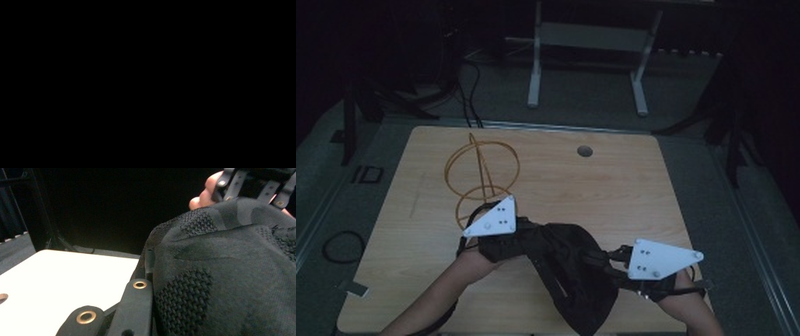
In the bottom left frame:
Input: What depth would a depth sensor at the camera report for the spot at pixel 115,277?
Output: About 18 inches
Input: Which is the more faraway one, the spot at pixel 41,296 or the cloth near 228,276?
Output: The spot at pixel 41,296
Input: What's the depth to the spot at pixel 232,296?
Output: About 2 inches
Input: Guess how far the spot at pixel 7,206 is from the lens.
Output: About 76 inches
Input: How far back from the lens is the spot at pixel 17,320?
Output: About 13 inches
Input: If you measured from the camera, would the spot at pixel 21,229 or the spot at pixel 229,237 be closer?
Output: The spot at pixel 229,237
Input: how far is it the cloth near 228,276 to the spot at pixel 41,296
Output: About 18 inches
